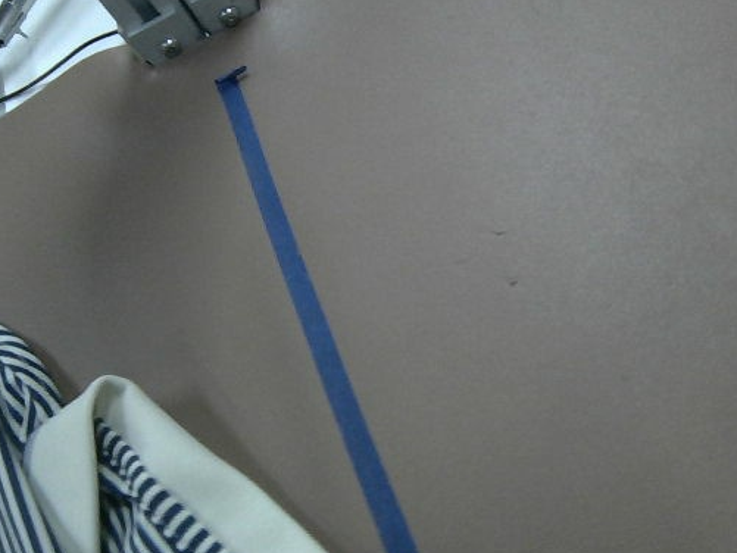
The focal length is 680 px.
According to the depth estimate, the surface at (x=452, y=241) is 0.260 m from the camera.
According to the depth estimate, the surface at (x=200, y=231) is 0.297 m from the camera.
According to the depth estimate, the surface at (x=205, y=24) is 0.331 m from the camera.
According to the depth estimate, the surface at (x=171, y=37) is 0.330 m from the camera.
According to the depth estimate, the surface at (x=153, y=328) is 0.284 m from the camera.
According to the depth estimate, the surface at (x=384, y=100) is 0.297 m from the camera.
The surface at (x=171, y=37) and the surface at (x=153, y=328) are 0.144 m apart.
